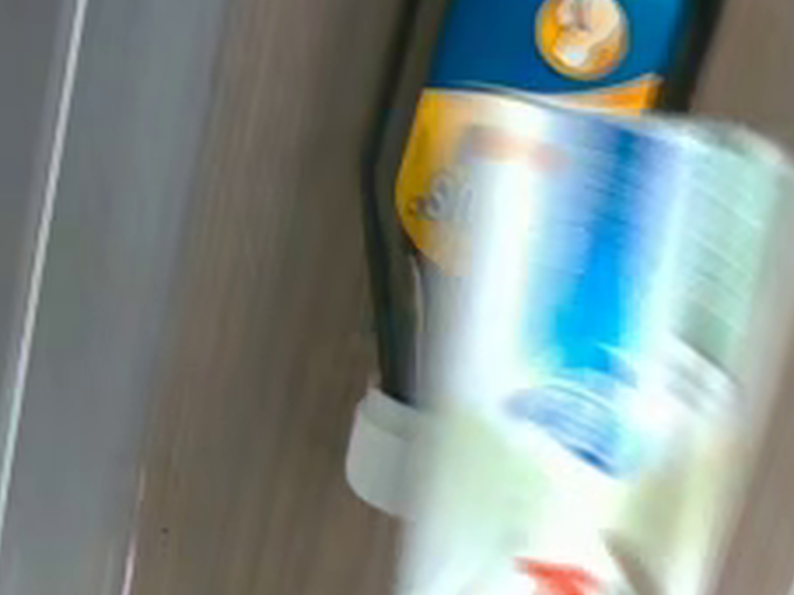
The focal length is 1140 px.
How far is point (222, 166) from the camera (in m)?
0.22
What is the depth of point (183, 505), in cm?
24.4
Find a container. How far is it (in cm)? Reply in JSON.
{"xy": [120, 551], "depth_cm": 24.7}
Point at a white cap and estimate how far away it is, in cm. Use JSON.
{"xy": [383, 428], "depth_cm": 20.4}
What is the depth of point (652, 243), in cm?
17.0
